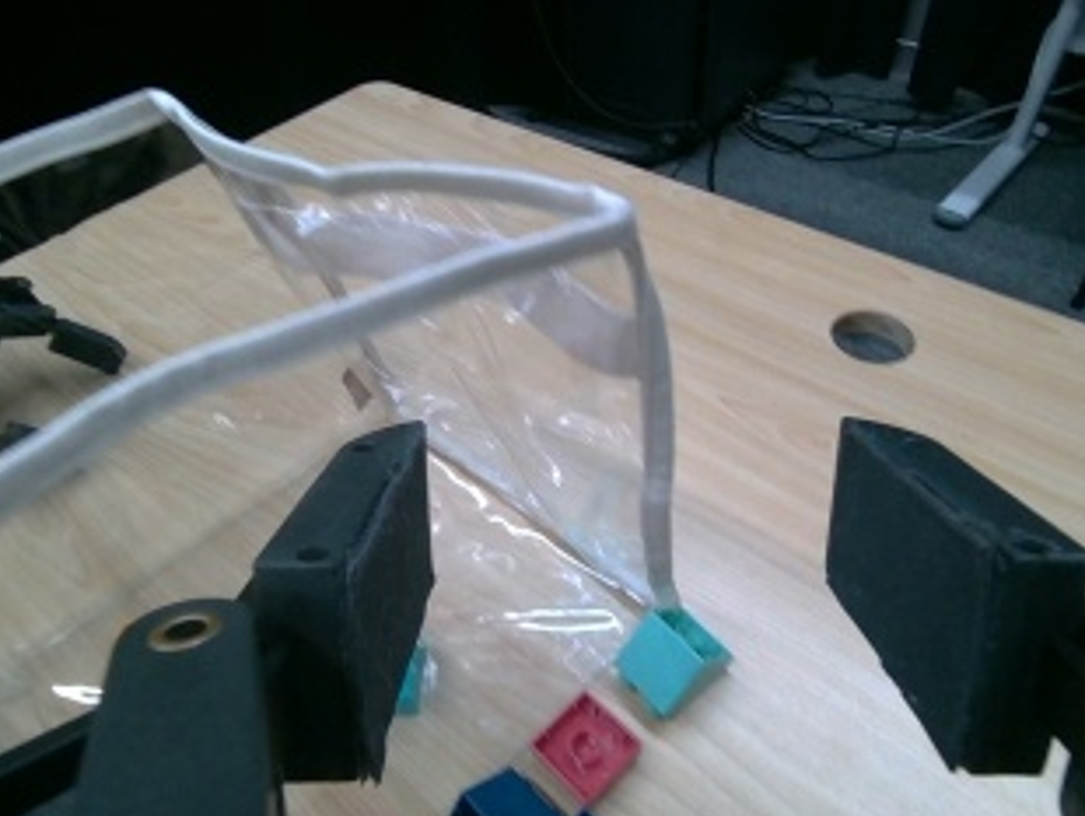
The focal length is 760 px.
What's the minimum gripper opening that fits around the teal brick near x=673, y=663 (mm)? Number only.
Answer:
41
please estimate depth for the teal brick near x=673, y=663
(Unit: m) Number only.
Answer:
0.301
